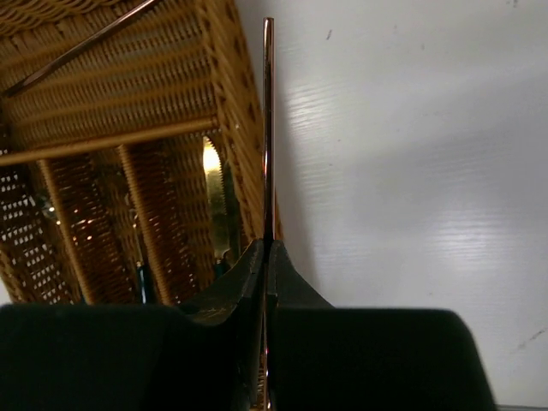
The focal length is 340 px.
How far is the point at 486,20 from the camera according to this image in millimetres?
218

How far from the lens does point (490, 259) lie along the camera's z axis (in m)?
0.266

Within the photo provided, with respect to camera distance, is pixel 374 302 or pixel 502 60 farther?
pixel 374 302

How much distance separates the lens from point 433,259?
0.911 feet

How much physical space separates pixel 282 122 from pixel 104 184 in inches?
7.54

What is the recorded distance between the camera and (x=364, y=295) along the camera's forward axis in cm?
30.5

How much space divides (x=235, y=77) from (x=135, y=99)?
4.85 inches

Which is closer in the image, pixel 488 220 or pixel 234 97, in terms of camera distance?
pixel 234 97

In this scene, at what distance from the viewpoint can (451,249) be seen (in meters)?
0.271

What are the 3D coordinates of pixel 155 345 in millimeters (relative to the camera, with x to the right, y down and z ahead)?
(-12, 13, 31)

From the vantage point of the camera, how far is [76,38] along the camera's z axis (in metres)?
0.290

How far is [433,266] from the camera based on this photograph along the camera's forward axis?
27.9 cm

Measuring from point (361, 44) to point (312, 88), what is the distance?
46mm

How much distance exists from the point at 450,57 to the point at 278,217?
179 mm

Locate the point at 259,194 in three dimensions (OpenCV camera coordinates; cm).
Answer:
(-1.5, -0.6, 24.1)

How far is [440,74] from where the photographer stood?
0.235 metres

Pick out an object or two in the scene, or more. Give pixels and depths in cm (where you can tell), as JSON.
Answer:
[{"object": "thin reddish-brown chopstick", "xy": [268, 128]}, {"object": "gold knife blade", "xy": [214, 193], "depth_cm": 29.9}]

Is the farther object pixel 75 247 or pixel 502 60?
pixel 75 247
